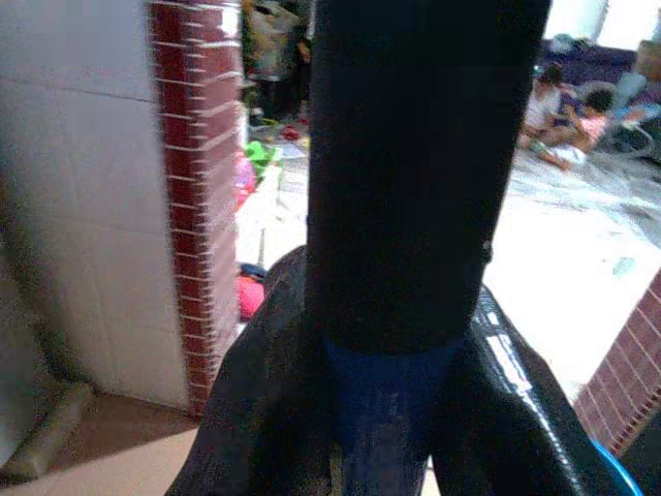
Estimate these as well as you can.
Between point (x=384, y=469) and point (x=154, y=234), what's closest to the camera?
point (x=384, y=469)
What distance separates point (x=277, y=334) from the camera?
6.2 cm
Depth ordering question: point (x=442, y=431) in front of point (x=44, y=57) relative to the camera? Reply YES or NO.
YES
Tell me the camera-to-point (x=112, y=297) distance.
84.6 cm
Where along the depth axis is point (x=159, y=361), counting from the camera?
91.2 cm
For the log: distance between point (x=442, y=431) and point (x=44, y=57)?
76.7 cm
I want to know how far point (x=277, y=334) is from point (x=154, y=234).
74.4 cm
